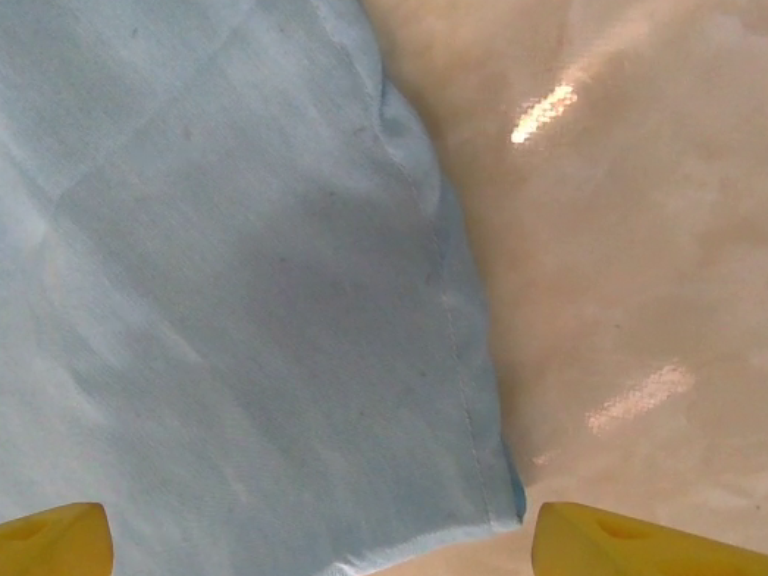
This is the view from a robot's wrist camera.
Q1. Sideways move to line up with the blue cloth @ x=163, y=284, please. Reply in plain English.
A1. 4.4cm to the left to line up with the blue cloth @ x=163, y=284.

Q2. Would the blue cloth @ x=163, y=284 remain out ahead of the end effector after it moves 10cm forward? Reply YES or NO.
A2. NO

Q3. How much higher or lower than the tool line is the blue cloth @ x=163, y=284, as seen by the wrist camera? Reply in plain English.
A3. 0.9cm up in the tool frame.

